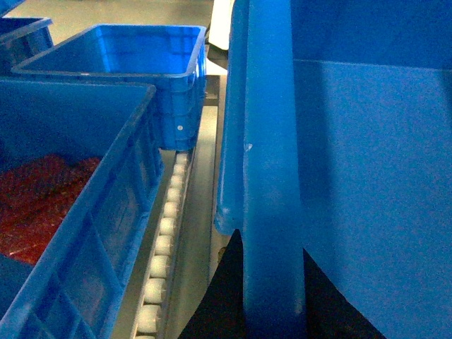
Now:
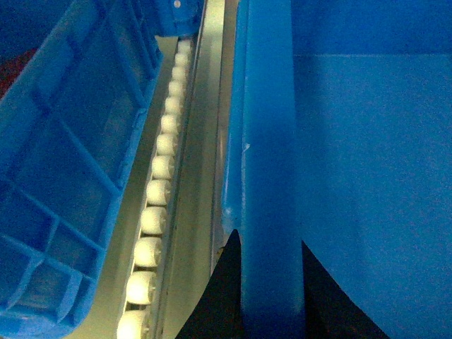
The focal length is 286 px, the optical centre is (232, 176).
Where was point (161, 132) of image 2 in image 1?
[159, 234]
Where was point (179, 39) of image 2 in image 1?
[177, 152]
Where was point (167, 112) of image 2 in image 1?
[165, 216]
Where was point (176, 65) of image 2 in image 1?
[174, 174]
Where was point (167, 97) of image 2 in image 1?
[166, 202]
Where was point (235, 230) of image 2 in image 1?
on the gripper
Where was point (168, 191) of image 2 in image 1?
[163, 289]
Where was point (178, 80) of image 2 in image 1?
[175, 186]
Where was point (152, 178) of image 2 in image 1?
[149, 276]
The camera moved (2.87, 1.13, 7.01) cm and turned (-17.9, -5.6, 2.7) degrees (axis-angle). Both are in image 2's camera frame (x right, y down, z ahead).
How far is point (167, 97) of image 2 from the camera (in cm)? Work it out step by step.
Same point in image 1: (166, 202)
Lens distortion: small
With the camera's turn undone = (166, 202) rotated by (17.9, 5.6, -2.7) degrees = (193, 114)
Parallax in x = 193 − 167 = 26 px
Pixels from centre = 193 − 232 = -39 px
Depth = (focal length × move right − pixels from centre × move ahead) ÷ parallax = (286 × 2.87 − (-39) × 7.01) ÷ 26 = (820.82 − (-273.39)) ÷ 26 = 1094.21 ÷ 26 = 42.1 cm
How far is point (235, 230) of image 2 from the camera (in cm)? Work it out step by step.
Same point in image 1: it moves with the camera, so can't triangulate
Depth ≈ 8.4 cm
